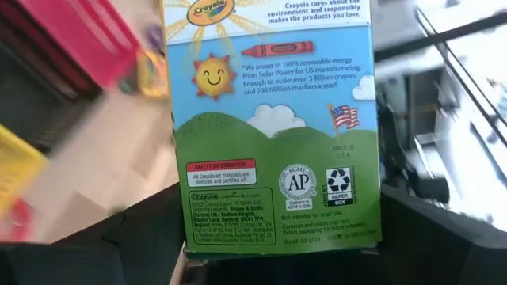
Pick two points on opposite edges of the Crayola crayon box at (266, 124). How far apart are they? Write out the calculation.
Real size ≈ 6.7 cm
Opposite edges: (174, 130), (375, 118)
Size in the image = √((375 - 174)² + (130 - 118)²) = 201 px
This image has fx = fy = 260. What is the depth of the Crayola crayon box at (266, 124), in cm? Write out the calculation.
Depth = focal length × real size / size in the image = 260 × 6.7 / 201 = 8.7 cm
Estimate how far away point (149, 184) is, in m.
0.431
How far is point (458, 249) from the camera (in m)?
0.061
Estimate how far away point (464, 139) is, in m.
3.639
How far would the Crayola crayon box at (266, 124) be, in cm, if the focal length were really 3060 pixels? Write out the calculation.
Depth = focal length × real size / size in the image = 3060 × 6.7 / 201 = 102.0 cm
